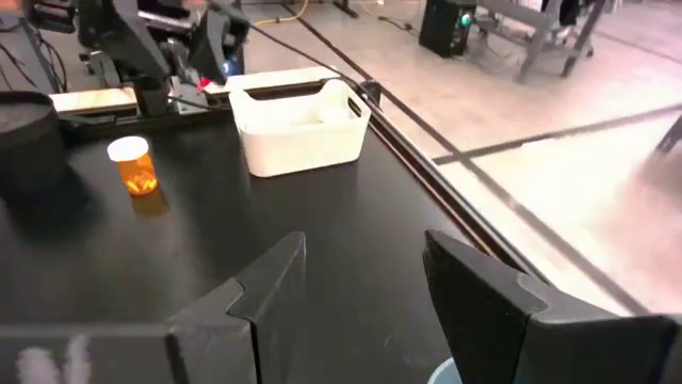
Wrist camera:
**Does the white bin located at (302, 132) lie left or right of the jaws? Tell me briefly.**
Should be left.

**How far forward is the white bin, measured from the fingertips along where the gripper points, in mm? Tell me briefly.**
Estimated 380 mm.

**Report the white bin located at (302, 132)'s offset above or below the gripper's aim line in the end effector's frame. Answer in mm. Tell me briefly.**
It's 38 mm down.

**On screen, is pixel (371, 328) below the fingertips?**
Yes.

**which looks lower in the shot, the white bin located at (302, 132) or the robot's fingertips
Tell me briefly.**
In the shot, the robot's fingertips appear lower than the white bin located at (302, 132).

